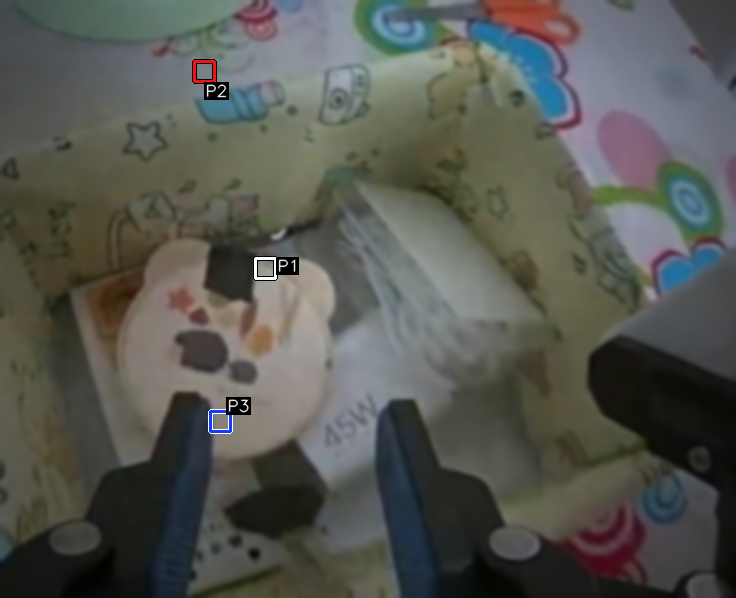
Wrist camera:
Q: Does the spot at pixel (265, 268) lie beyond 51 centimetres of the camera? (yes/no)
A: no
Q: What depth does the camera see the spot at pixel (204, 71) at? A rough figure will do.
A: 32 centimetres
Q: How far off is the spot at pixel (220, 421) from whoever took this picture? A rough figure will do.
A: 22 centimetres
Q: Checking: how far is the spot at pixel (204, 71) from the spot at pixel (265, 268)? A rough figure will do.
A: 14 centimetres
